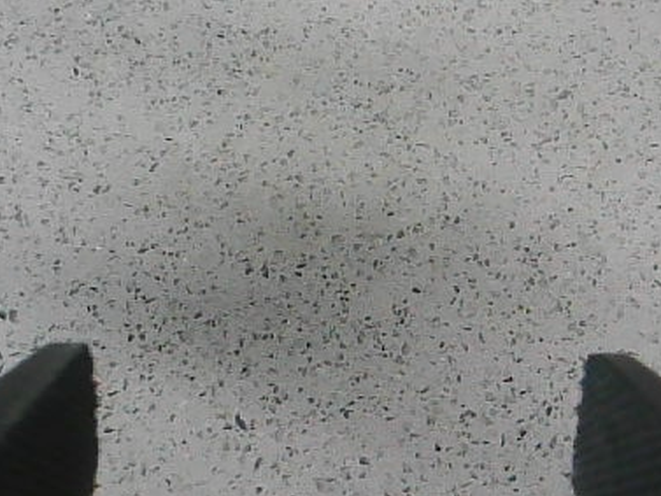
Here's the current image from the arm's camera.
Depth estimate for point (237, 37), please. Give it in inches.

Maybe 12.8 inches.

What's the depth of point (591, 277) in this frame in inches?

Point (591, 277) sits about 11.6 inches away.

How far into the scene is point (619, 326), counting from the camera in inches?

The depth is 11.4 inches.

